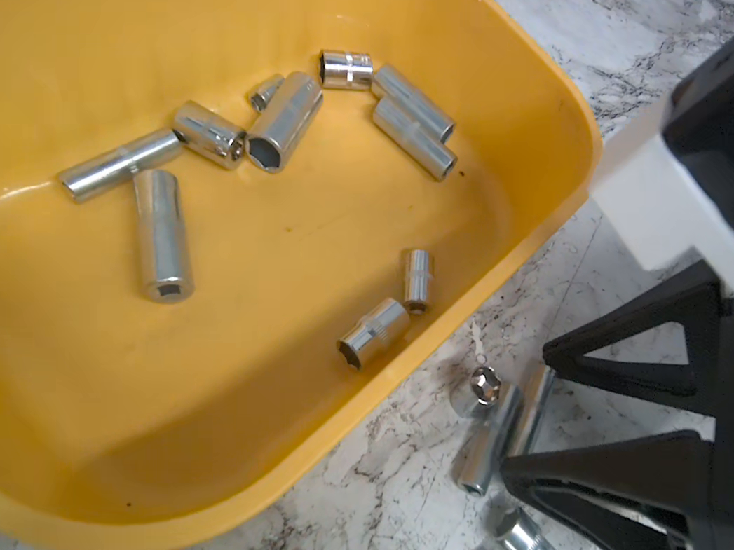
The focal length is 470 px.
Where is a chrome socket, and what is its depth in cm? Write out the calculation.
Pixel: (147, 152)
Opposite edges: (66, 189), (177, 135)
Apparent size = √((177 - 66)² + (189 - 135)²) = 123 px
Actual size ≈ 4.5 cm
Depth = focal length × actual size / apparent size = 470 × 4.5 / 123 = 17.2 cm
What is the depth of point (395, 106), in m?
0.23
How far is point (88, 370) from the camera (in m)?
0.16
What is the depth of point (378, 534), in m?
0.17
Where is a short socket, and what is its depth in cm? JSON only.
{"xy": [207, 132], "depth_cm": 19.2}
